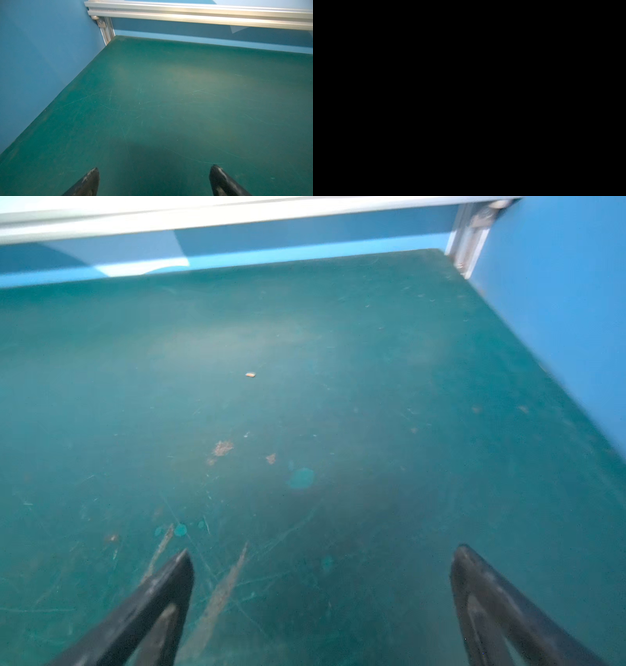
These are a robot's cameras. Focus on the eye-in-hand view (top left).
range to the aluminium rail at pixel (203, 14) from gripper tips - 33 cm
